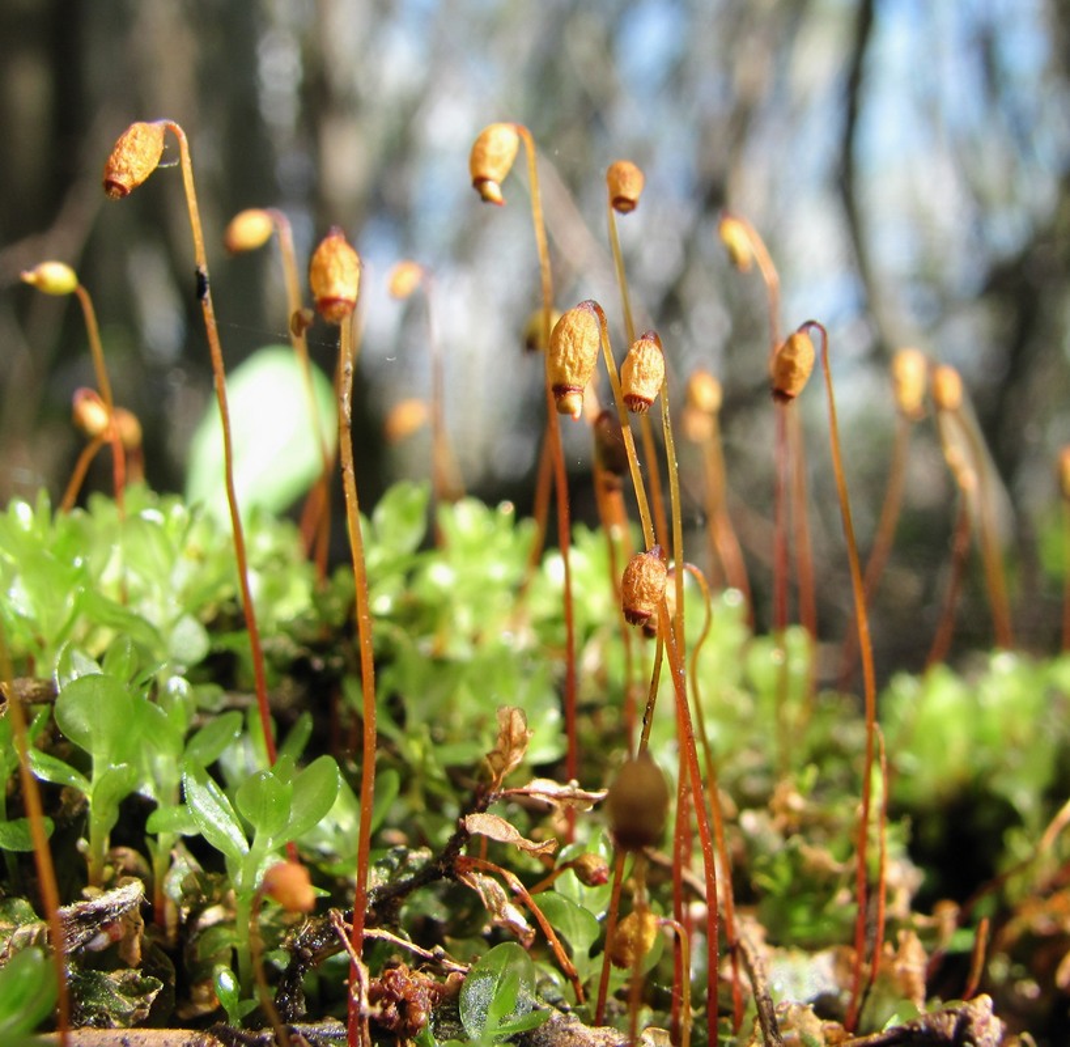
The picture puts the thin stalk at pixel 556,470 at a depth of 45 millimeters.
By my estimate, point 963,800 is 60 millimeters from the camera.
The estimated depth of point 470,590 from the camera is 57 millimeters.
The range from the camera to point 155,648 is 46 millimeters.
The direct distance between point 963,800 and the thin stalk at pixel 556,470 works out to 25 millimeters.
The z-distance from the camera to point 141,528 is 47 millimeters.
